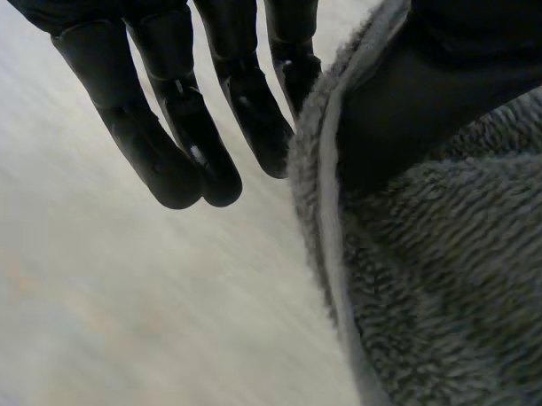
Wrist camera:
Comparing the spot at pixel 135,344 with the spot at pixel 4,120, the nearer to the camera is the spot at pixel 135,344.
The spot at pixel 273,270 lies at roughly 0.523 m from the camera.
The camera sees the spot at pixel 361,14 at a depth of 0.698 m.
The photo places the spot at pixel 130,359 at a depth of 0.476 m.
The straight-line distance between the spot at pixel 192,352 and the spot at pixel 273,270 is 0.161 m.
